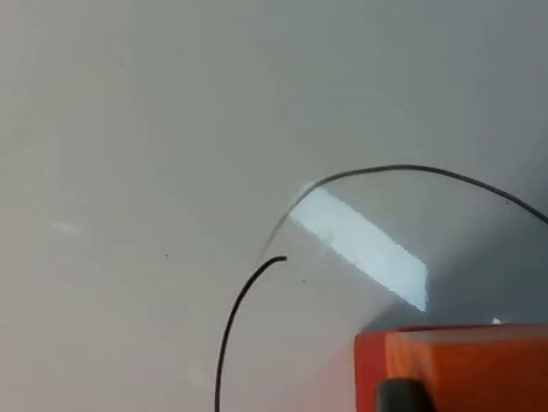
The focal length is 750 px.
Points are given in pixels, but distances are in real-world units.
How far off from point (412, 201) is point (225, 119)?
0.199ft

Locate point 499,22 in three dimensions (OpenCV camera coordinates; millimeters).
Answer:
(72, -58, 239)

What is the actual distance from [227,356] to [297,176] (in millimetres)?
56

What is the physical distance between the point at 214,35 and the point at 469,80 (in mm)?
80

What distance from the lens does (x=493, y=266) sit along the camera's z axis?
0.724ft

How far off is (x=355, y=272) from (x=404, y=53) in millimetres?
71

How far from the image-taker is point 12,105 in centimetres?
22.3

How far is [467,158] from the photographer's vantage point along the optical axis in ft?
0.748

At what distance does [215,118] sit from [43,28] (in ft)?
0.187

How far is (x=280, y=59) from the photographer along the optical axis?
0.758 feet

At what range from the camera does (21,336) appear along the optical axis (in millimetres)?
209

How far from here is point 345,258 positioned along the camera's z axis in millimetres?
218

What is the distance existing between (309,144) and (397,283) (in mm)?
49

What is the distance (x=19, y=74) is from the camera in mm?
225

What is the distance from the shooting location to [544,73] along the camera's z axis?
0.776 feet

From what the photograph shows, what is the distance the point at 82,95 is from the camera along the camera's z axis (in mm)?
225

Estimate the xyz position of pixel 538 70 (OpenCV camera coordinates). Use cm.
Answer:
(8.4, -4.3, 23.7)

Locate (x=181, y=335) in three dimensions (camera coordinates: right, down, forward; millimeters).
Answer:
(-26, 36, 211)
